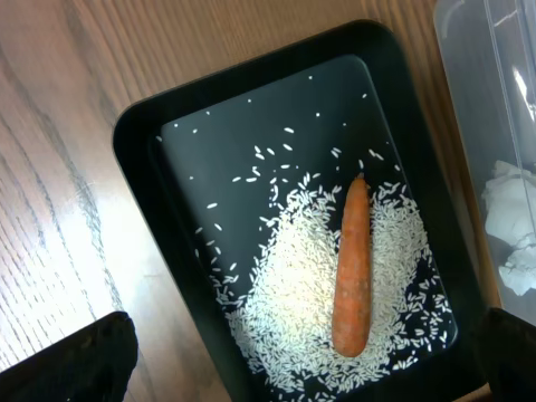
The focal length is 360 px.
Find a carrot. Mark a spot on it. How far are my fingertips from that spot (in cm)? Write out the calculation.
Where the fingertips would meet: pixel (299, 330), depth ≈ 9.5 cm
Carrot: pixel (353, 289), depth ≈ 25.5 cm
Forward = object depth − fingertip depth = 25.5 − 9.5 = 16.0 cm
Right of the fingertips ≈ 3.6 cm
Down from the fingertips ≈ 2.8 cm
Total distance = √(forward² + right² + down²) = √(16.0² + 3.6² + 2.8²) = 16.6 cm
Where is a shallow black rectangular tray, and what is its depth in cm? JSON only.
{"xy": [351, 56], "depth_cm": 26.1}
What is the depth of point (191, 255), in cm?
26.0
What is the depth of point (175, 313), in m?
0.27
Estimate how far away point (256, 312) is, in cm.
27.3
